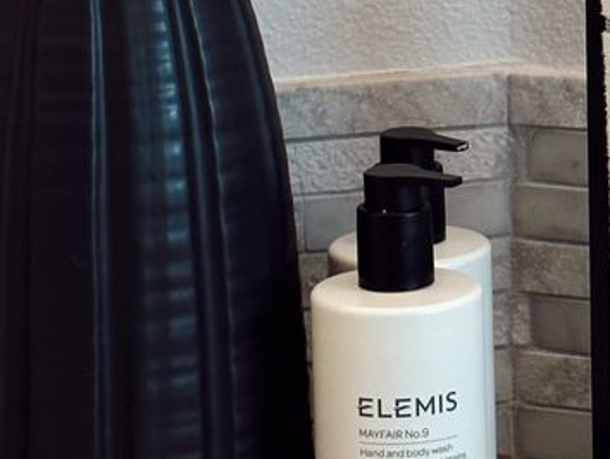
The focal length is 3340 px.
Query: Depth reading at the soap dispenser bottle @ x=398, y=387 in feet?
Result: 4.1
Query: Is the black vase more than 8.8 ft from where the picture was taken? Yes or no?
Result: no
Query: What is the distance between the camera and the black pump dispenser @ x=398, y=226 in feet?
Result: 4.1
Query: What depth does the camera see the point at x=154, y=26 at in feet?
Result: 4.1
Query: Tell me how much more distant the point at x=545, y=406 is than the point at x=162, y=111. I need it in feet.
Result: 0.6
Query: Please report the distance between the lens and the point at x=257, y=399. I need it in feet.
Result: 4.2
